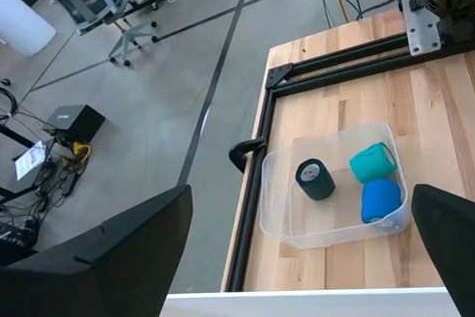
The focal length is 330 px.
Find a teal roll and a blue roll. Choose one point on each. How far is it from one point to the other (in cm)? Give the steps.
Teal roll: pixel (373, 163), depth ≈ 44.6 cm
Blue roll: pixel (382, 191), depth ≈ 42.5 cm
Offset across the image ≈ 3.6 cm
Depth offset = 44.6 - 42.5 = 2.1 cm
Straight-line distance = √(offset across the image² + depth offset²) = √(3.6² + 2.1²) = 4.2 cm
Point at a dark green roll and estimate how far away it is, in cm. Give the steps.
Pixel: (315, 181)
Edges: (303, 161), (326, 198)
Apparent size = √((326 - 303)² + (198 - 161)²) = 44 px
Physical size ≈ 6.6 cm
Distance = focal length × physical size / apparent size = 330 × 6.6 / 44 = 49.5 cm
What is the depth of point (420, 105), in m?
0.526
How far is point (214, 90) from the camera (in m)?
2.469
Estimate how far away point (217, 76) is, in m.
2.566
